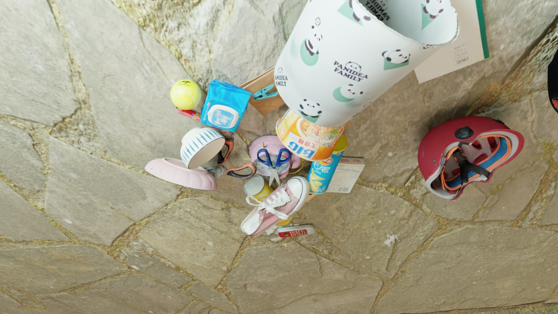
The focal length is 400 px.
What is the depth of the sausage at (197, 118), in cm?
96.9
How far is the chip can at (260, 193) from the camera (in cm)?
124.4
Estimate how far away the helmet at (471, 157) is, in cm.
99.8
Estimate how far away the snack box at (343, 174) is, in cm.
117.9
